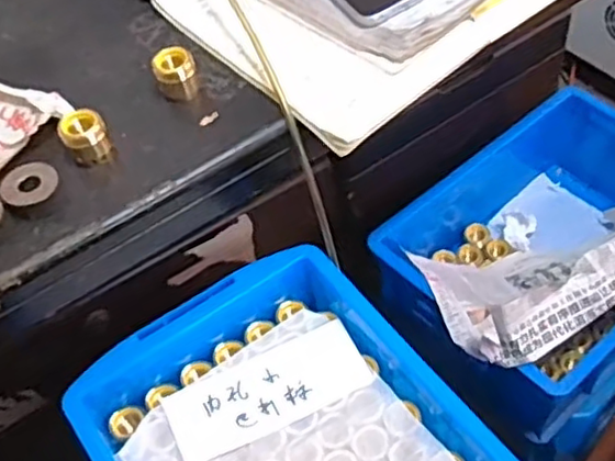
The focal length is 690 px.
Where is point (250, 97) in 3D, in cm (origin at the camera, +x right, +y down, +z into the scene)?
(-4.2, -10.3, 58.0)

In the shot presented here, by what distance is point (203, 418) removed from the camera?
566 millimetres

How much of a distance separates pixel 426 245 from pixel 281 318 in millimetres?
257

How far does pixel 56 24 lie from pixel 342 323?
1.186 feet

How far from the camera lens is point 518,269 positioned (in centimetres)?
77.3

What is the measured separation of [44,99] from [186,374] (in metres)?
0.245

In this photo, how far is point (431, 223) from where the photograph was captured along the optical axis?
81.0 cm

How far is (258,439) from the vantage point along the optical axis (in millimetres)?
551

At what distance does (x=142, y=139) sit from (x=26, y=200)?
0.311 ft

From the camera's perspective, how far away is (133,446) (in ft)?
1.808

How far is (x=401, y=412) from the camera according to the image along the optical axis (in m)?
0.544

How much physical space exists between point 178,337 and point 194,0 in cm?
29.6

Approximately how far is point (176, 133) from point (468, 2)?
0.271 metres

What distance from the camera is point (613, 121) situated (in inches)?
31.15

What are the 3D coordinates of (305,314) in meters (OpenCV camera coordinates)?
(0.000, 0.076, 0.614)

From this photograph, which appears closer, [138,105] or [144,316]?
[138,105]

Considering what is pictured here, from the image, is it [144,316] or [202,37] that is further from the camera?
[144,316]

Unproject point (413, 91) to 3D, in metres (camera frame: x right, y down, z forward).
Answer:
(0.086, -0.107, 0.559)

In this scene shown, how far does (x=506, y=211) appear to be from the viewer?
0.830m

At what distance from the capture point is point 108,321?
70.1 centimetres
